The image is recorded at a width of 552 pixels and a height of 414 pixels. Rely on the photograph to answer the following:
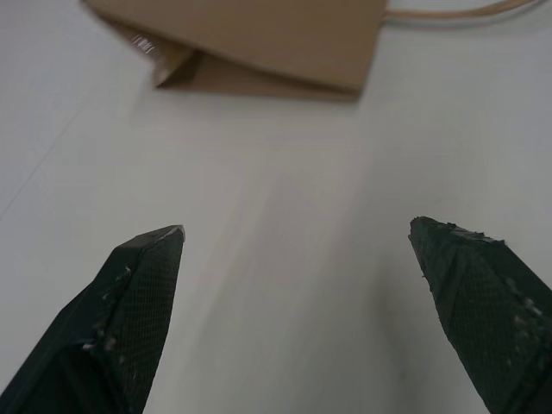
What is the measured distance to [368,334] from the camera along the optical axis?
0.129m

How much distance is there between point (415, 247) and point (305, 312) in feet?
0.217

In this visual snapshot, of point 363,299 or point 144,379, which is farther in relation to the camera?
point 363,299

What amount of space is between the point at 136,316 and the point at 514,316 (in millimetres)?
71

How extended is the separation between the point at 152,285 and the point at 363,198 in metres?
0.114

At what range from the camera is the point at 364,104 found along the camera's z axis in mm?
186

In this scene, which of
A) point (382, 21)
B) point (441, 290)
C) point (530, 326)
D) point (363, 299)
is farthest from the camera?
point (382, 21)

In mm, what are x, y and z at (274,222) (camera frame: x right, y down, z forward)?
(-1, 7, 176)

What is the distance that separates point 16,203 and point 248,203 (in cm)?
20.1

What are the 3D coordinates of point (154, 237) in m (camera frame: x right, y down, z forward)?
(-0.030, 0.007, 0.084)

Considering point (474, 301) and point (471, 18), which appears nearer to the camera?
point (474, 301)

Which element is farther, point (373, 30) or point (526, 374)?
point (373, 30)

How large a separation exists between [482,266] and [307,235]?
0.332 ft

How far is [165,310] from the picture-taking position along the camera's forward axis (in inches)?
3.36

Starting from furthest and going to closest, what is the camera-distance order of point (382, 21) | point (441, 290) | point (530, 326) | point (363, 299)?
point (382, 21), point (363, 299), point (441, 290), point (530, 326)

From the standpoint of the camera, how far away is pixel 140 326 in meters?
0.069

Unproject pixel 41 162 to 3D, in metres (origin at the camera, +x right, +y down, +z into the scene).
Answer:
(-0.186, -0.037, 0.266)

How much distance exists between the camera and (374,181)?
0.166m

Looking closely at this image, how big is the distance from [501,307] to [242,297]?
117 millimetres

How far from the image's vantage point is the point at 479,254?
7.0cm

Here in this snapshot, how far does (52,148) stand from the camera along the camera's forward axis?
0.881ft

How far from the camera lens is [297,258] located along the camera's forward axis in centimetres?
16.3

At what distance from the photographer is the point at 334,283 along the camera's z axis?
151mm
